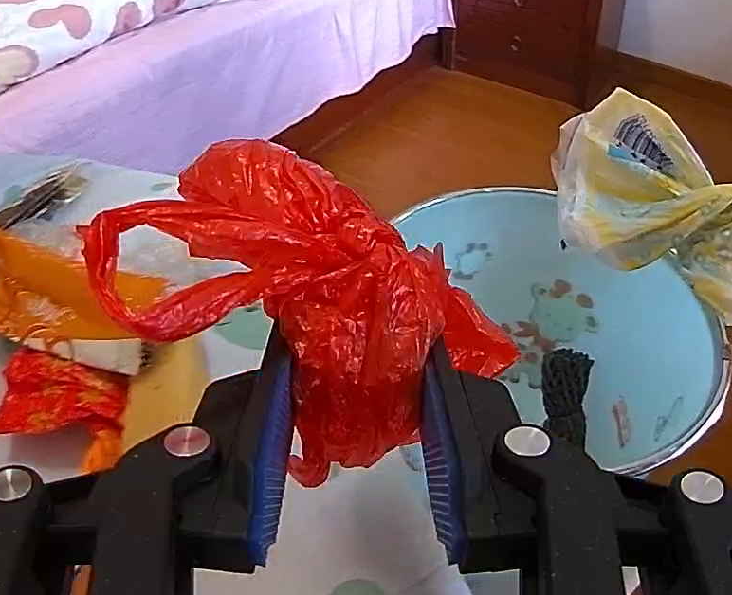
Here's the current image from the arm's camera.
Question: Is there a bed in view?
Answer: Yes

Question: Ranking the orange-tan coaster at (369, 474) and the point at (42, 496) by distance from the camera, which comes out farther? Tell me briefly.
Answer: I don't see an orange-tan coaster.

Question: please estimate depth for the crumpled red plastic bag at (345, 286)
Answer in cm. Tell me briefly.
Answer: 11.0 cm, roughly.

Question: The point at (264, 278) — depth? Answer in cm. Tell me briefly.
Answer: It's about 10.8 cm away.

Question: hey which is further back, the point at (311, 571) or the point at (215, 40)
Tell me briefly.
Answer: The point at (215, 40), by depth.

